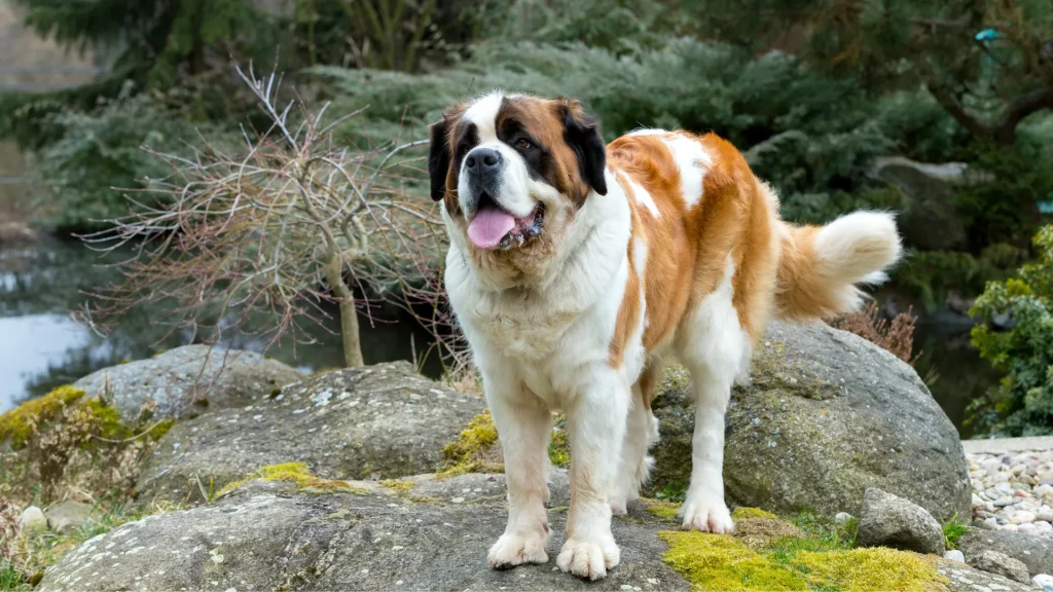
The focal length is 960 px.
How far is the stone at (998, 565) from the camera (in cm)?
391.8
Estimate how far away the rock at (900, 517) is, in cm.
384.4
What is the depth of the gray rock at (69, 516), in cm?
550.2
